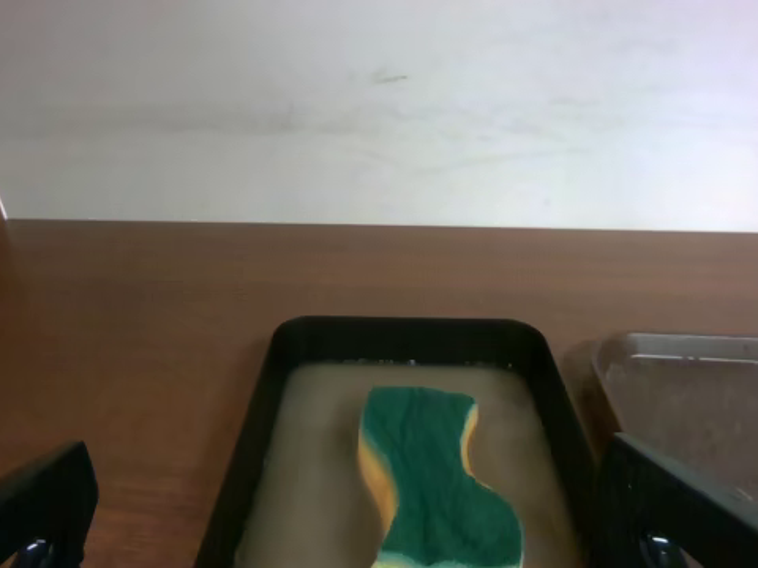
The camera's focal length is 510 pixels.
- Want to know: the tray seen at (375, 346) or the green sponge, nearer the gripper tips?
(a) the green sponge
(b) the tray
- a
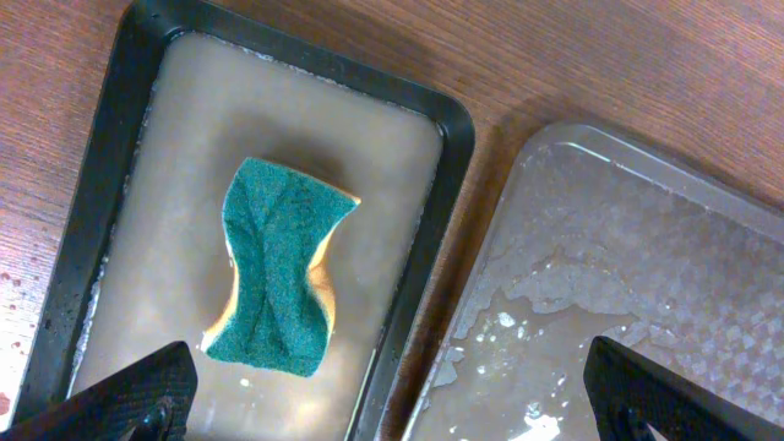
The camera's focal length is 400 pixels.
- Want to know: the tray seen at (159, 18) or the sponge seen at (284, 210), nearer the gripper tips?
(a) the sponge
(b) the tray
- a
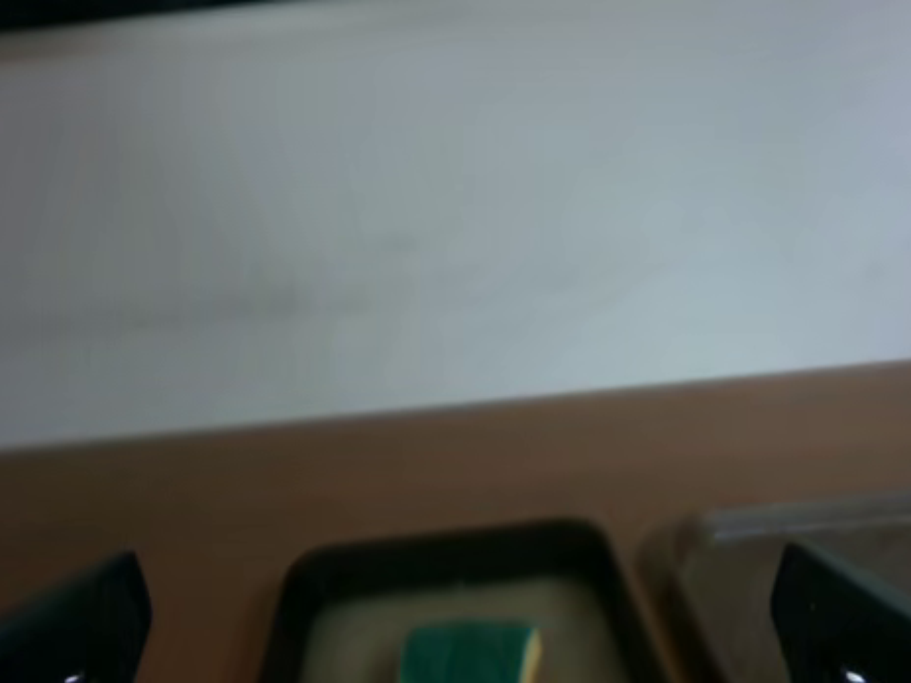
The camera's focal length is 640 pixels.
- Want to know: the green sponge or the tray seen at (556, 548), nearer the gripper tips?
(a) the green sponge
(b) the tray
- a
